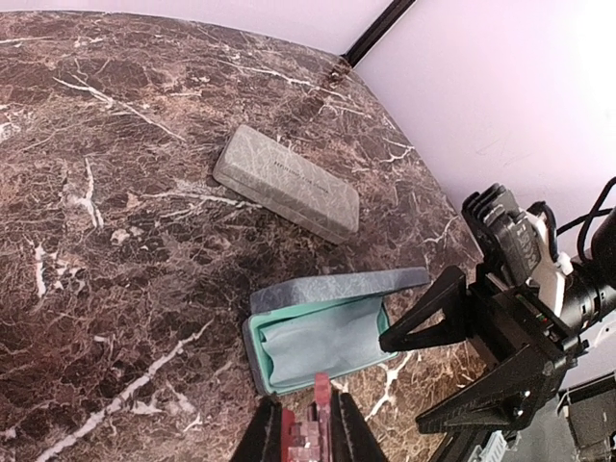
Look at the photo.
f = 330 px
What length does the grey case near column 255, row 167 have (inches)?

6.2 in

